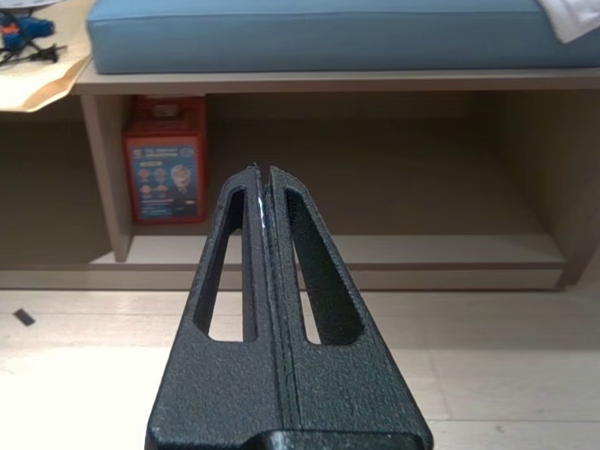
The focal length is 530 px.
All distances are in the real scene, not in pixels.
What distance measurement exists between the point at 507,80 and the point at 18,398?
0.85 meters

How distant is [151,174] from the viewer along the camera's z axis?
0.91 m

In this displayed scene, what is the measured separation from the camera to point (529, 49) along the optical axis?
2.445ft

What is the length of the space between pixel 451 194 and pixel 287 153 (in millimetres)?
349

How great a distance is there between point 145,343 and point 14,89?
0.46 metres

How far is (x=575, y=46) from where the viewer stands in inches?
29.43

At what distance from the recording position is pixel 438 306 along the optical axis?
39.22 inches

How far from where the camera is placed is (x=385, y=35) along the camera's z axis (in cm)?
71.1

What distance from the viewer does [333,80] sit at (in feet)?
2.36

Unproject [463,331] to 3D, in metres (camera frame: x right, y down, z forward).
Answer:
(0.274, 0.181, 0.959)

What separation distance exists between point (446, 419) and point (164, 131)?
637 millimetres

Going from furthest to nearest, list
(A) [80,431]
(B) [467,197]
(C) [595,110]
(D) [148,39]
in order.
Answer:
(B) [467,197] → (C) [595,110] → (A) [80,431] → (D) [148,39]

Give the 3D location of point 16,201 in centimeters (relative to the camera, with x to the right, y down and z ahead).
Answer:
(-57.5, -4.7, 99.3)

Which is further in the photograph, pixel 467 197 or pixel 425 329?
pixel 467 197

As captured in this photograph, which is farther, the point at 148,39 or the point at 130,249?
the point at 130,249

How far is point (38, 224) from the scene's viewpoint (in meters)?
0.95

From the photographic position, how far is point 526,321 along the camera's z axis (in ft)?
3.24

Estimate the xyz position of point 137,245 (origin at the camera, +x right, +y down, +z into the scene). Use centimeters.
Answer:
(-29.8, 3.8, 93.4)

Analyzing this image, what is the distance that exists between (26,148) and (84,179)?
0.652 feet

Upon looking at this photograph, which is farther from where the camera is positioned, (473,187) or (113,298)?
(473,187)

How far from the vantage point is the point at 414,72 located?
2.437ft

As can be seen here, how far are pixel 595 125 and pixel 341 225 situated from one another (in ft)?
1.44

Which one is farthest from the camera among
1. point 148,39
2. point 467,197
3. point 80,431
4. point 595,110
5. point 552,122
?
point 467,197
